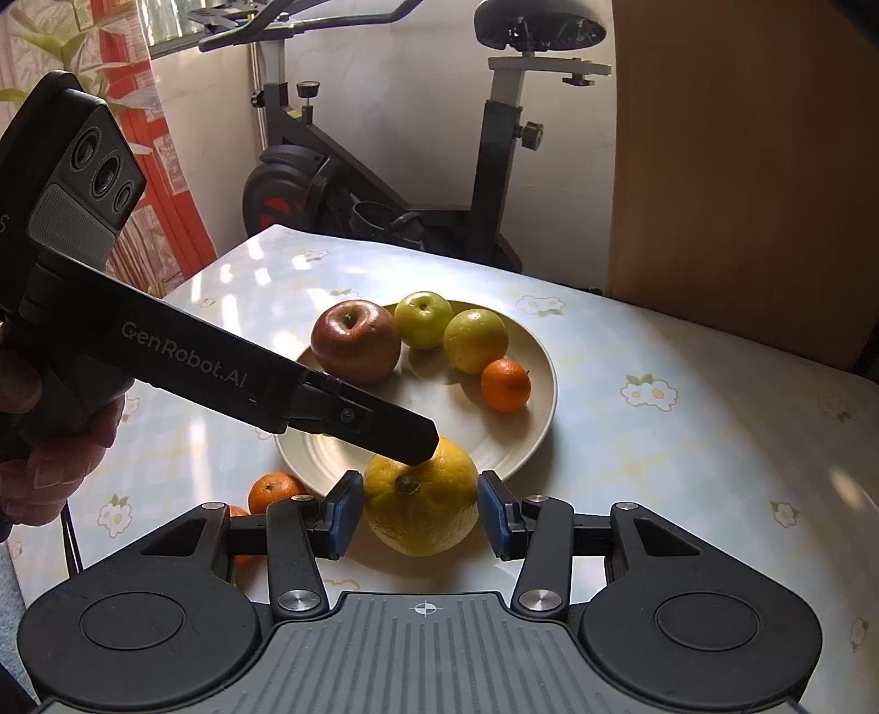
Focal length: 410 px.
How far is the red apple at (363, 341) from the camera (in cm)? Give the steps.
Physical size ≈ 6.6 cm
Endpoints: (310, 341), (400, 341)
Size in the image = 400 - 310 = 90 px
Depth = focal length * physical size / size in the image = 410 * 6.6 / 90 = 30.1 cm
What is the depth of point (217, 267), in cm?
55.5
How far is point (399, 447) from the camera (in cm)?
13.6
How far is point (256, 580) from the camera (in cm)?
21.4
